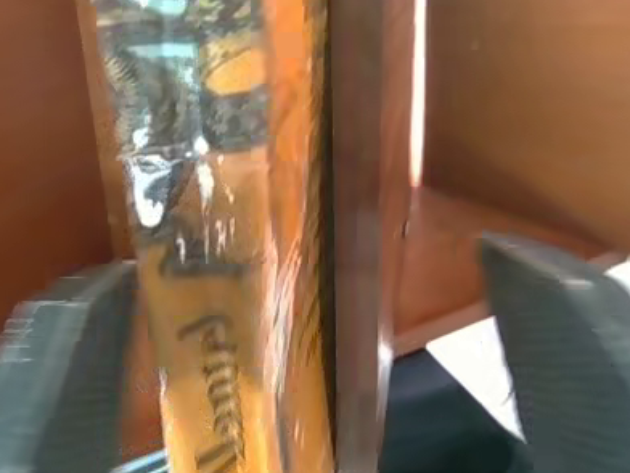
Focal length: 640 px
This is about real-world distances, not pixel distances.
How far do you reckon the spot at (172, 126) is from the spot at (32, 456)? No need to be exact. Tell me briefly.

The spot at (172, 126) and the spot at (32, 456) are 46mm apart.

Could you estimate how far the spot at (61, 345) is from the camera? No need to be exact. Tell me briefly.

The spot at (61, 345) is at a depth of 71mm.

Now determine: the spot at (50, 317) or the spot at (508, 351), which is farther from the camera? Use a full sentence.

Checking the spot at (50, 317) against the spot at (508, 351), the farther from the camera turns out to be the spot at (508, 351).

Between the spot at (32, 456) and the spot at (172, 126), what's closest to the camera? Use a full sentence.

Between the spot at (32, 456) and the spot at (172, 126), the one more in the foreground is the spot at (32, 456).

What distance is the spot at (527, 287) from the camera at? No need to be exact. Use a full sentence.

From the look of it, the spot at (527, 287) is 94mm from the camera.

Not the pixel distance, the real one: how far is the spot at (527, 287) from the spot at (50, 317)? No need to be exact. Tell me briefly.

The spot at (527, 287) and the spot at (50, 317) are 66mm apart.

Camera-to-spot at (180, 52) range? No need to be exact. Tell me briefly.

From the lens, the spot at (180, 52) is about 83mm away.

how far the spot at (180, 52) from the spot at (61, 345)
No need to be exact. Use a full sentence.

Measured in 3D, the distance from the spot at (180, 52) to the spot at (61, 345) is 40mm.

